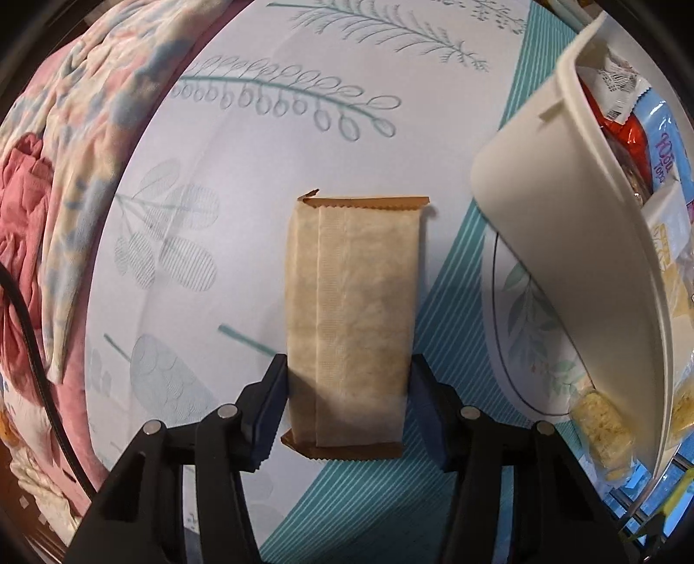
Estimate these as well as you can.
The image puts the surface at column 345, row 157 at a depth of 10.0 cm.
The Euclidean distance from the surface at column 358, row 129 to the bedsheet at column 243, row 143 measures 5.1 cm.
The range from the camera to the bedsheet at column 243, row 143 is 9.9 cm.
A string stretched from the brown packet at column 351, row 321 to the surface at column 424, row 236 would measure 4.7 cm.
Measured from the camera, the brown packet at column 351, row 321 is 9.1 cm away.
The surface at column 424, row 236 sits 10.4 cm from the camera.
